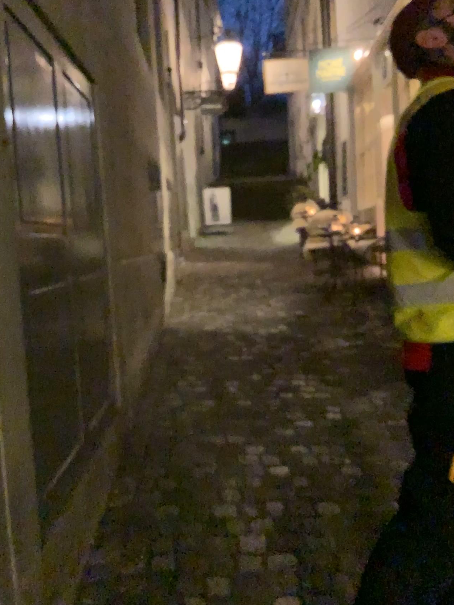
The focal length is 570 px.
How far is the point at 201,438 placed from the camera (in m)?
2.91

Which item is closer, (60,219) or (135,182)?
(60,219)

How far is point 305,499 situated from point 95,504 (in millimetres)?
852

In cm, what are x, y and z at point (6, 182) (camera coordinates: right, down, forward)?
(-53, -29, 137)

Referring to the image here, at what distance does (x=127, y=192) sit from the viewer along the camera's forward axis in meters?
3.49

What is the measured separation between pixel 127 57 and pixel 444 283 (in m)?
3.19

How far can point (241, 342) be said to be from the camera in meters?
4.57

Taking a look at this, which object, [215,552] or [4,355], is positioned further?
[215,552]

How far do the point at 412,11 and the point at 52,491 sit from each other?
176cm

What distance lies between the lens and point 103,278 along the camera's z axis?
2663mm

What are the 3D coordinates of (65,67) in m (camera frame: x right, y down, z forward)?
(-0.63, -0.92, 2.21)

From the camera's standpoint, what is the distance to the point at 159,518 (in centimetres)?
222

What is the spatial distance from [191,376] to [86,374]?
158cm

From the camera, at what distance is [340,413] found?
10.5 ft

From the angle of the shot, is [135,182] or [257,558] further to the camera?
[135,182]

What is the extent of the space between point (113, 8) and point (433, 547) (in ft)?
10.9

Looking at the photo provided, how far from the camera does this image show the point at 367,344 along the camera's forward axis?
14.5ft

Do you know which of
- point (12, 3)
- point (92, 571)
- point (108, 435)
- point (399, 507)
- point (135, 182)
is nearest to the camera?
point (399, 507)

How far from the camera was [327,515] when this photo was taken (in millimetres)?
2223

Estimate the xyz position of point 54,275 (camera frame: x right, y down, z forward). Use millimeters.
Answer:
(-571, -90, 1906)

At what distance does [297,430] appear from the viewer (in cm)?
300

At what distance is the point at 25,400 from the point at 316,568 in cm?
112

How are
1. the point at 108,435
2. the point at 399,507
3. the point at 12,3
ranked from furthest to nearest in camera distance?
the point at 108,435 → the point at 12,3 → the point at 399,507
